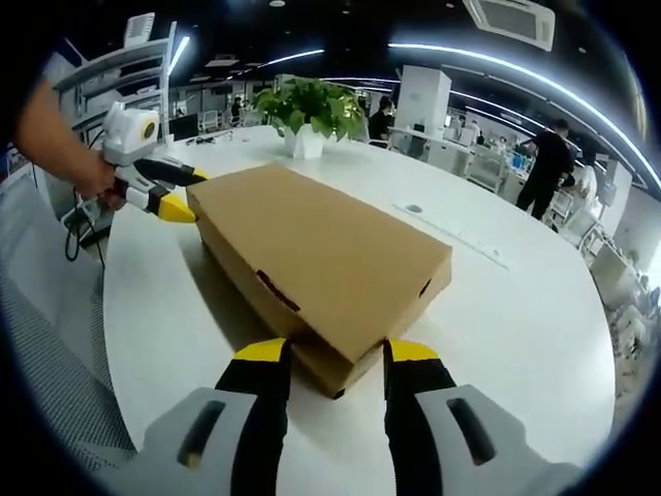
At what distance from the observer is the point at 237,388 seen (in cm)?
6.4

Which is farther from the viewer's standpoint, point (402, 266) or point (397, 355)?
point (402, 266)

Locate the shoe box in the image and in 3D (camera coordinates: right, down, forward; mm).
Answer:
(320,258), at (-7, 9, 144)

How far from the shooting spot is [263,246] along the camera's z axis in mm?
151

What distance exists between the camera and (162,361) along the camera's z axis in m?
0.143

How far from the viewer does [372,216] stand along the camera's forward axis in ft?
0.630

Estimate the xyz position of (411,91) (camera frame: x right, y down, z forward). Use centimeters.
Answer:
(200.6, -384.4, 420.8)

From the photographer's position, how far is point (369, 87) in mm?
5142

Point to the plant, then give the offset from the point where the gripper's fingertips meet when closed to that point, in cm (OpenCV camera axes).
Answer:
(308,109), offset (-8.3, -47.4, 45.0)

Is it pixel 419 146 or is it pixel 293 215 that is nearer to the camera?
pixel 293 215

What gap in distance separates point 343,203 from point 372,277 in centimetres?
10.1

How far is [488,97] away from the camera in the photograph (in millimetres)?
3626

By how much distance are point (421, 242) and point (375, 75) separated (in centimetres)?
663.3

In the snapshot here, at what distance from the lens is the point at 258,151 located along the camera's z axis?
2.639 feet

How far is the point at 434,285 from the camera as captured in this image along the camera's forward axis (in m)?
0.149

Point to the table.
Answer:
(516, 300)

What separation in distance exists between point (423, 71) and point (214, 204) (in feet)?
19.712

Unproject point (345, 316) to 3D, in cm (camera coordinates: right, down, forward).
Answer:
(0.7, 3.7, 10.8)

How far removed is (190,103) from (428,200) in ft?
24.874
